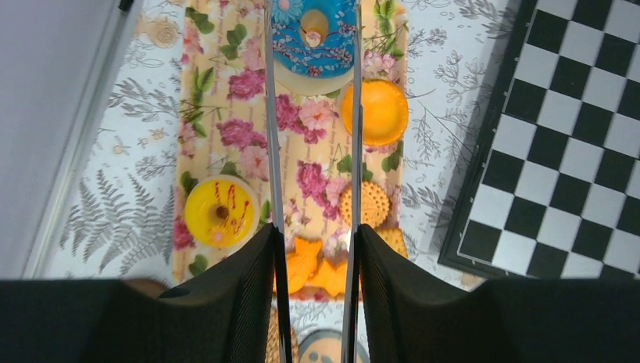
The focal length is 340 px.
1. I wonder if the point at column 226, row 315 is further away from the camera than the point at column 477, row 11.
no
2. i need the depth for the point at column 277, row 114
about 32.9cm
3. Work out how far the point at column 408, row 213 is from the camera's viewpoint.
about 33.8cm
